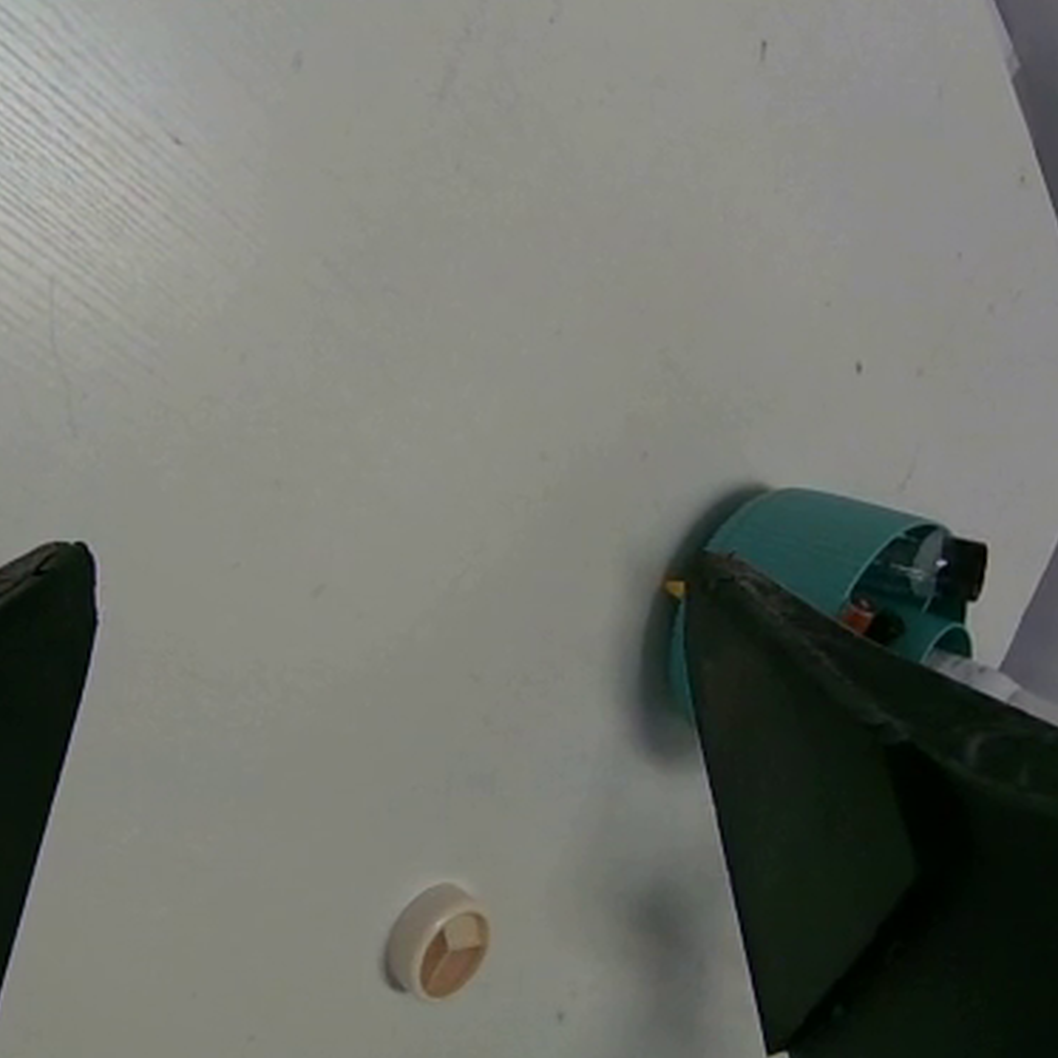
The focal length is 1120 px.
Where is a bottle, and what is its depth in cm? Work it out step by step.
Position in the image: (934, 563)
Endpoints: (919, 599), (931, 529)
Apparent span = √((931 − 919)² + (599 − 529)²) = 71 px
True span ≈ 3.4 cm
Distance from the camera = focal length × true span ÷ apparent span = 1120 × 3.4 ÷ 71 = 53.6 cm
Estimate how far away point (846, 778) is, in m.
0.092
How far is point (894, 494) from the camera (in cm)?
70.2
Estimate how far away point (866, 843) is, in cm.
8.8
